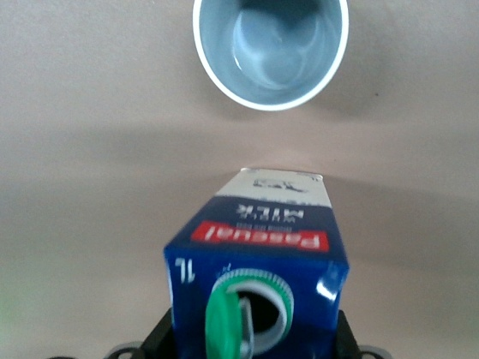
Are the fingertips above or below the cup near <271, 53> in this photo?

below

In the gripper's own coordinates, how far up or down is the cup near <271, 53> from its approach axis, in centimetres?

18 centimetres up

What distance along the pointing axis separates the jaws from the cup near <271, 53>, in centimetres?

11 centimetres

